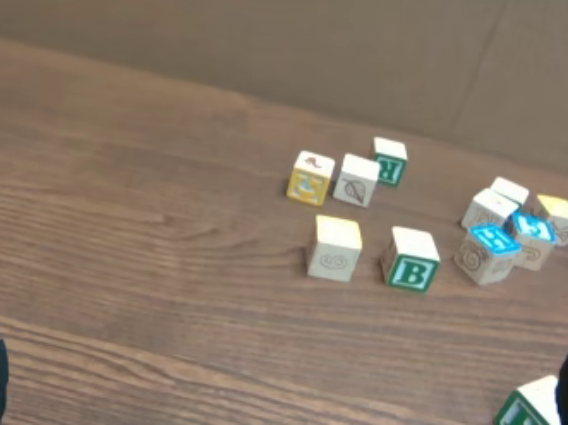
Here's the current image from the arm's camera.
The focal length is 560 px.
| the blue-edged cube at (x=489, y=251) range from camera (inches) | 16 |
